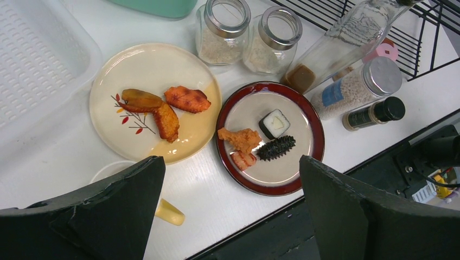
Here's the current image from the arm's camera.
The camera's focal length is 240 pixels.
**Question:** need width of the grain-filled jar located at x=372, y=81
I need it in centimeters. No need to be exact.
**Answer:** 6 cm

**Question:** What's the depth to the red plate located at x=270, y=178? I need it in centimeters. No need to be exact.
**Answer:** 41 cm

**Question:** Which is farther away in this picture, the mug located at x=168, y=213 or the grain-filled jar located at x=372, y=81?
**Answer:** the grain-filled jar

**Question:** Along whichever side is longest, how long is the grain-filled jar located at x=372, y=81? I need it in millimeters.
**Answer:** 145 mm

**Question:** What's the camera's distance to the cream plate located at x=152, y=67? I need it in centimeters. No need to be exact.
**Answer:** 40 cm

